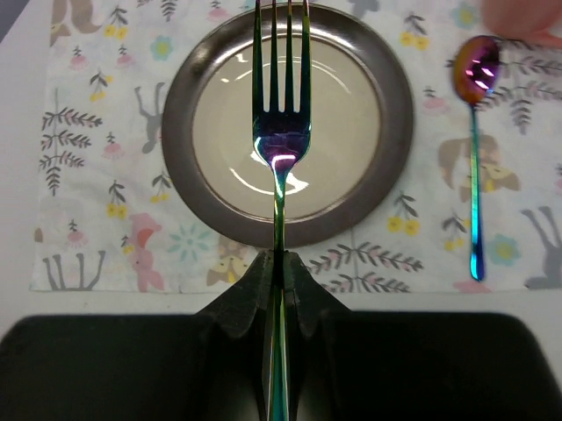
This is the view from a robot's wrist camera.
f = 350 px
(1) dist the point at (102, 152) to the point at (413, 296) (inches)? Roughly is fine. Number only.
Solution: 13
(2) For this image, is the camera closer to the point at (102, 152) or not, when compared with the point at (392, 218)? Reply YES or NO.
Solution: NO
(3) Estimate how far the point at (232, 394) lies from the point at (74, 67) in the physical scene. Measure in inches. Roughly is fine. Number only.
Solution: 17
